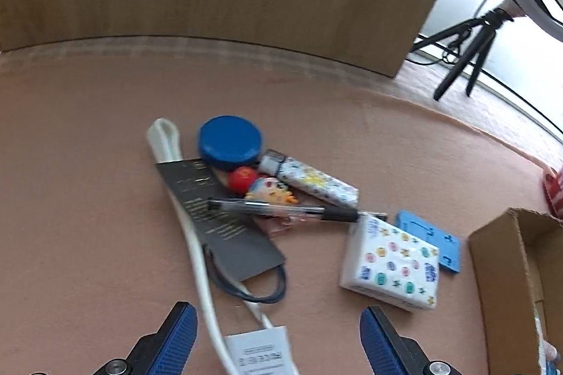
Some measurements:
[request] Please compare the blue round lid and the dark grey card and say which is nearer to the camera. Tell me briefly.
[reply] Looks like the dark grey card.
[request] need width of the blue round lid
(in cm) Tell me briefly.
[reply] roughly 4.8cm
